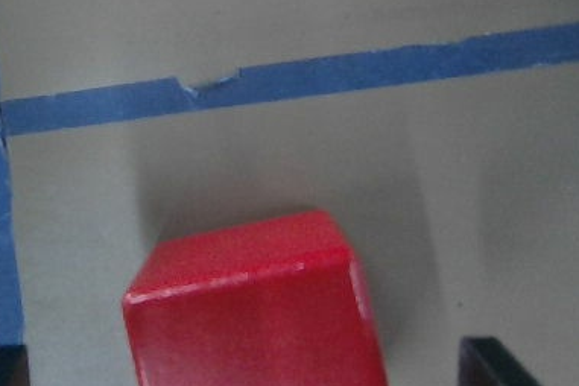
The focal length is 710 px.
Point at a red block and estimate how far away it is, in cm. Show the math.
Pixel: (259, 345)
Opposite edges: (139, 385), (375, 333)
Span in the image = sqrt((375 - 139)^2 + (385 - 333)^2) = 242 px
True span ≈ 4.8 cm
Depth = focal length * true span / span in the image = 710 * 4.8 / 242 = 14.1 cm
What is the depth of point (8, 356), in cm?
14.0
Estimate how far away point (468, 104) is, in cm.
18.2
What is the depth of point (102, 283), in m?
0.19
